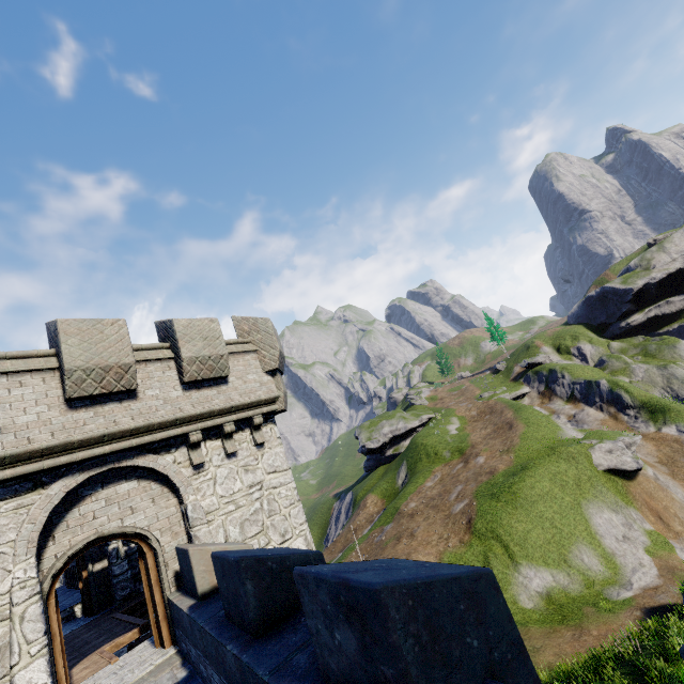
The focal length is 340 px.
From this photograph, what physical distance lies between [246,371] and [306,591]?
8.39 m

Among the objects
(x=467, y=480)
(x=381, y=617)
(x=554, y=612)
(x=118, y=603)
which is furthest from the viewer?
(x=467, y=480)

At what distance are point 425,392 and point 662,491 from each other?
45.3m

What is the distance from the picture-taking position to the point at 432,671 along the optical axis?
2.35 meters

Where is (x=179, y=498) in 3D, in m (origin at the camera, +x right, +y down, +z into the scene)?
(-4.17, 4.01, 8.76)

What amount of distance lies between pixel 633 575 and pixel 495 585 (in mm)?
28401

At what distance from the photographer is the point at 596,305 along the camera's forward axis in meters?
61.0

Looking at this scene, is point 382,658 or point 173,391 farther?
point 173,391

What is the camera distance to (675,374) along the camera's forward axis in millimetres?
43562

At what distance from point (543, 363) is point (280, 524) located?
56.9 m

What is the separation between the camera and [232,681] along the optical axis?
4.45 meters

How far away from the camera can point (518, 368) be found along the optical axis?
6150 cm

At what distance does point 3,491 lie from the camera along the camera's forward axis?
21.8ft

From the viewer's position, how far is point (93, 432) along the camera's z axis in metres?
7.55

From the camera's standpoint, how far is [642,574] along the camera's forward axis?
851 inches

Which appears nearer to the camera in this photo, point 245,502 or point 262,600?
point 262,600

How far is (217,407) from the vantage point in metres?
9.73

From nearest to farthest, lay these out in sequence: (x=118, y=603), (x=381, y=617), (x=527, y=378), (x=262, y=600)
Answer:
(x=381, y=617), (x=262, y=600), (x=118, y=603), (x=527, y=378)

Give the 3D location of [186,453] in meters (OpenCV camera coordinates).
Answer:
(-4.17, 3.00, 9.18)

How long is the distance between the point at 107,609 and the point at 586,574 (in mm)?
26912

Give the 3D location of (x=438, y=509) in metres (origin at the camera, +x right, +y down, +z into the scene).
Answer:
(8.82, 15.24, 31.17)

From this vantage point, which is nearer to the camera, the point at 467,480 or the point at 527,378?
the point at 467,480

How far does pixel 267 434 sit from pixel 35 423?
228 inches
